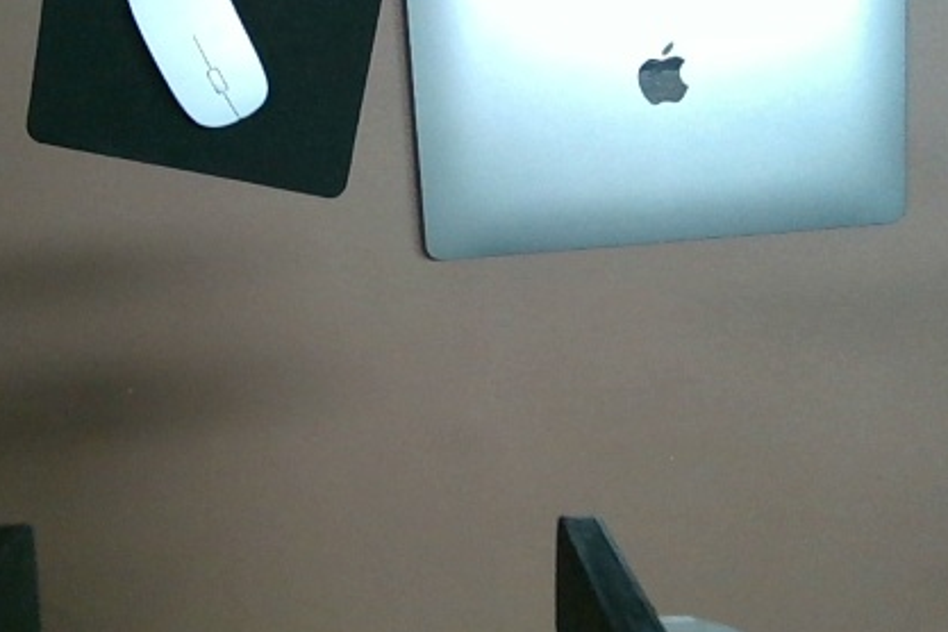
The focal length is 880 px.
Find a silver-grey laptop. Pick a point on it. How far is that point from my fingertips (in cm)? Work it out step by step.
Where the fingertips would meet: at (301, 540), depth ≈ 16.4 cm
Silver-grey laptop: at (646, 71), depth ≈ 53.9 cm
Ahead = object depth - fingertip depth = 53.9 - 16.4 = 37.5 cm
Right of the fingertips ≈ 18.8 cm
Down from the fingertips ≈ -14.6 cm
Total distance = sqrt(ahead^2 + right^2 + down^2) = sqrt(37.5^2 + 18.8^2 + (-14.6)^2) = 44.4 cm
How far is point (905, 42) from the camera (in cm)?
53.9
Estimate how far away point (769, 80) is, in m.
0.54
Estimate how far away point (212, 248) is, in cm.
56.7
